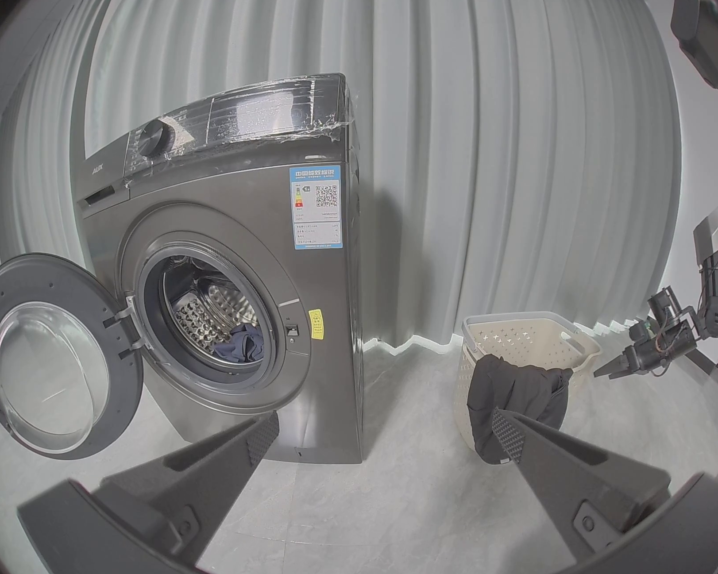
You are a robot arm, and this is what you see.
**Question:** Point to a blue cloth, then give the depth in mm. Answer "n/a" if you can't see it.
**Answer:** column 239, row 343, 518 mm

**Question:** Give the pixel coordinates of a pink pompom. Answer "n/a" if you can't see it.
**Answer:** n/a

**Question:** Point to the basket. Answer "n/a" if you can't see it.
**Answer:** column 530, row 322

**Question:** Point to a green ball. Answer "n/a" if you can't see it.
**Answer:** n/a

